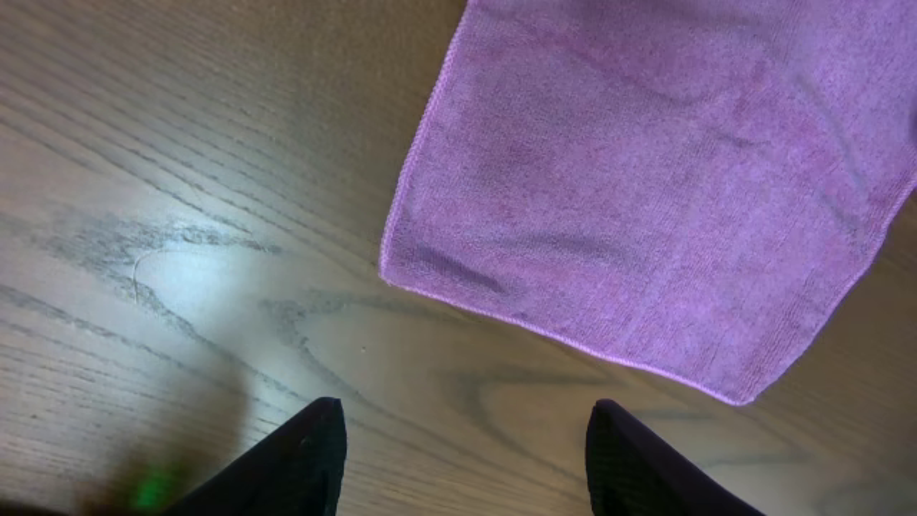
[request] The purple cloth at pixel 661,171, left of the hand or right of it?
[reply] It's right for the purple cloth at pixel 661,171.
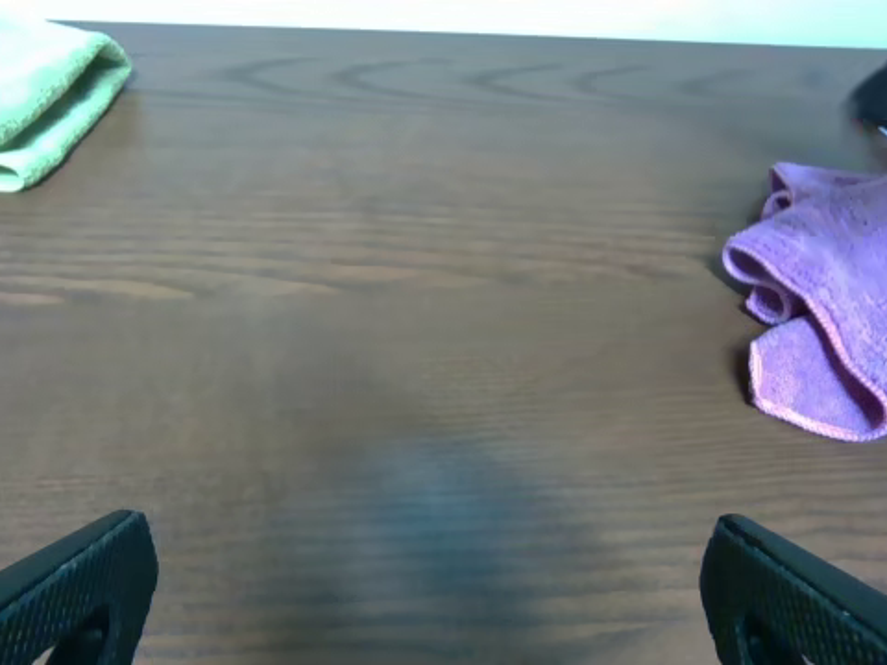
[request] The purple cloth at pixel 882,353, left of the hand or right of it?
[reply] It's right for the purple cloth at pixel 882,353.
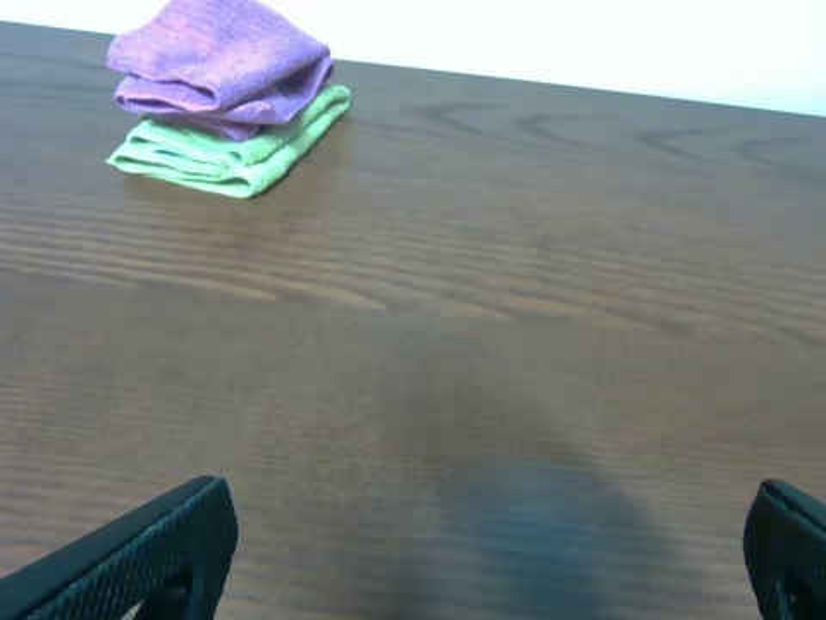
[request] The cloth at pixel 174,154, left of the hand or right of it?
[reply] It's left for the cloth at pixel 174,154.
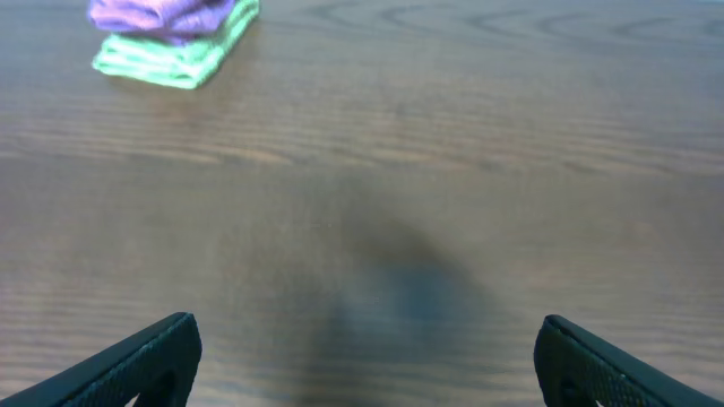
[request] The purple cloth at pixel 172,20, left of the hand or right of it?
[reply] It's left for the purple cloth at pixel 172,20.
